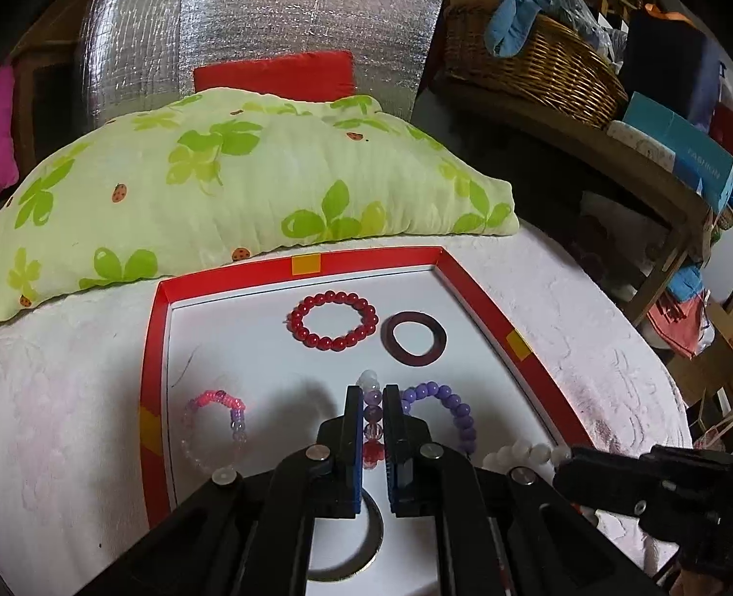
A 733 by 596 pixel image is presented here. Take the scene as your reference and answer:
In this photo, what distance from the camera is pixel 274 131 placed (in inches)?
11.04

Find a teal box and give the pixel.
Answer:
[679, 143]

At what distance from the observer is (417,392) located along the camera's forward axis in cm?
18.6

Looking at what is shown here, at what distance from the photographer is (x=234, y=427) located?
0.153 meters

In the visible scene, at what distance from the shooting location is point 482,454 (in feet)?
0.543

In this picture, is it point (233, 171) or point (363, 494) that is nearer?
point (363, 494)

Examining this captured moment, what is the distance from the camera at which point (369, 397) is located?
130 mm

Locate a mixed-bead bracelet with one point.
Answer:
(372, 414)

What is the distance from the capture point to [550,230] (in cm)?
75.9

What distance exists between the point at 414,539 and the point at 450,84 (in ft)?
3.015

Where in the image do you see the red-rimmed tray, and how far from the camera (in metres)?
[475, 294], 0.260 metres

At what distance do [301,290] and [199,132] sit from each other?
225mm

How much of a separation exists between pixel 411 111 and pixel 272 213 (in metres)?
0.726

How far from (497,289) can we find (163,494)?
35.9cm

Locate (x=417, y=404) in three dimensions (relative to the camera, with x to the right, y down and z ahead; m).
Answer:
(0.034, 0.070, 0.186)

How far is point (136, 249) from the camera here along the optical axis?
0.214 metres

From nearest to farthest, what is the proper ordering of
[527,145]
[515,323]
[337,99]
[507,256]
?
[515,323], [507,256], [337,99], [527,145]

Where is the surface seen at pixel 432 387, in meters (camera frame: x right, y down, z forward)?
(0.044, 0.060, 0.191)

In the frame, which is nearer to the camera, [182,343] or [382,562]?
[382,562]

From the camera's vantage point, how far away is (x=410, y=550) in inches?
4.55
